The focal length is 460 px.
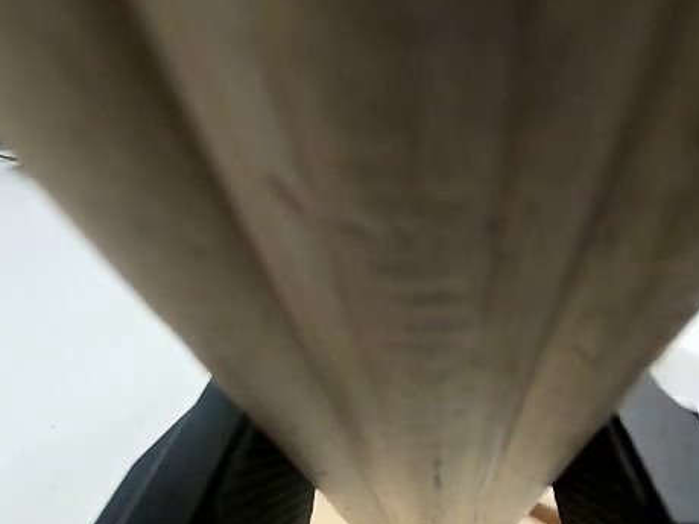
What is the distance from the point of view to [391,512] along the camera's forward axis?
0.08 meters

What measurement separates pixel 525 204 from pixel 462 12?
1.5cm

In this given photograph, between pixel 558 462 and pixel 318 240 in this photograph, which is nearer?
pixel 318 240

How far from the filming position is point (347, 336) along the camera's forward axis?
50 millimetres

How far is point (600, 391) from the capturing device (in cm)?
5.1

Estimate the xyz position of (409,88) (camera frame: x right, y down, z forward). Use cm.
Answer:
(0.5, -1.3, 3.5)

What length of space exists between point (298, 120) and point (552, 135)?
0.02m

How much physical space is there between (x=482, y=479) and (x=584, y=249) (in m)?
0.04

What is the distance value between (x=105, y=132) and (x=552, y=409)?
54 mm

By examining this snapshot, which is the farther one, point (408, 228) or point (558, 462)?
point (558, 462)

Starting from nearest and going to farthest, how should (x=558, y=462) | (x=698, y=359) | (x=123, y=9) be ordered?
(x=123, y=9) < (x=558, y=462) < (x=698, y=359)

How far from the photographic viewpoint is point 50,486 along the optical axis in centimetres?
29.3

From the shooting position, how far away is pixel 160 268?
48 mm

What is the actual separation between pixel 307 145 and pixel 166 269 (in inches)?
0.78

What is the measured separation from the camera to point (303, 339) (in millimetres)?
52

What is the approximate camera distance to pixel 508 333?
46 millimetres

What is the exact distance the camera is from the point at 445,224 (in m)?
0.04

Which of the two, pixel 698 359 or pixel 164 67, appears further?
pixel 698 359

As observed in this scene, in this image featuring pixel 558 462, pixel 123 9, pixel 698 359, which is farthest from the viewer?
pixel 698 359

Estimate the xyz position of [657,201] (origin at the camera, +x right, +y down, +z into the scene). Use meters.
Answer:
(0.025, -0.005, 0.035)

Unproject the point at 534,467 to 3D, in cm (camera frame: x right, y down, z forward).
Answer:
(2.8, 3.1, 6.4)

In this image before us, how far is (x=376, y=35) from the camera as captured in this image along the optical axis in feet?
0.11
